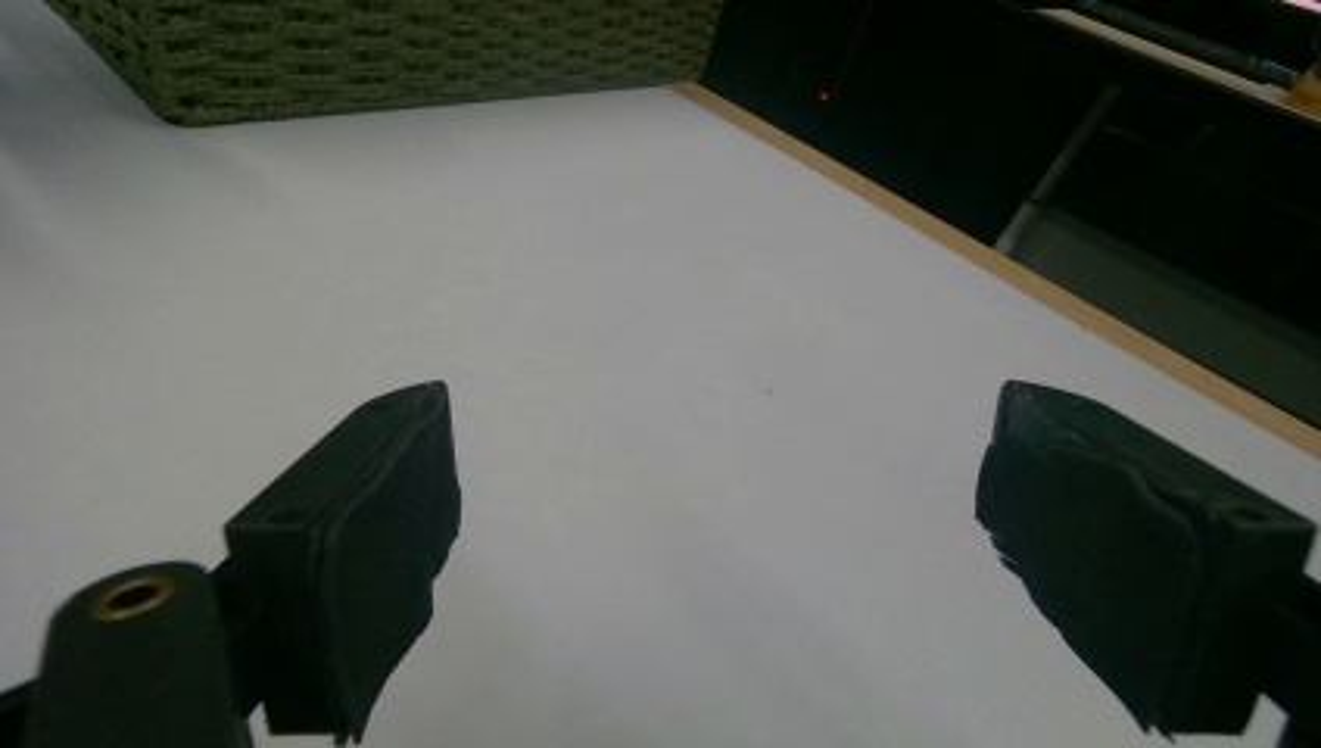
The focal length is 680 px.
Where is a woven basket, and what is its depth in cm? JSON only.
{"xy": [225, 60], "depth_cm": 29.6}
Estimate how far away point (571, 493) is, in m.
0.21
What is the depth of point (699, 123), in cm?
47.8
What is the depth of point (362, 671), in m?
0.07
